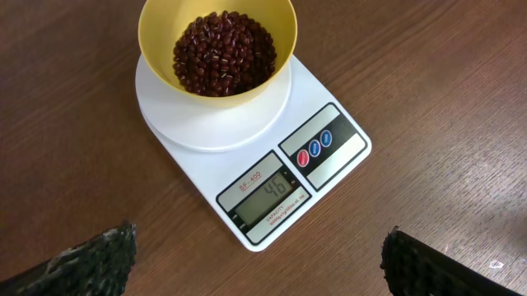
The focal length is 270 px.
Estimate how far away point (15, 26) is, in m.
0.29
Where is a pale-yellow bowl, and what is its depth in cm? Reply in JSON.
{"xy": [156, 49], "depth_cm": 21.7}
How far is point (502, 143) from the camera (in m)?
0.27
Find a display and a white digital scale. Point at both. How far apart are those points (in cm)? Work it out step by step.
Display: at (276, 191), depth ~ 23.9 cm
White digital scale: at (206, 131), depth ~ 23.3 cm
Gap in the image plane ~ 8.1 cm
Depth gap = 23.9 - 23.3 = 0.6 cm
Distance = sqrt(gap in the image plane**2 + depth gap**2) = sqrt(8.1**2 + 0.6**2) = 8.1 cm
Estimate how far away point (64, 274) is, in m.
0.06
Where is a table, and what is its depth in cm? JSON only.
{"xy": [445, 82], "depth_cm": 28.5}
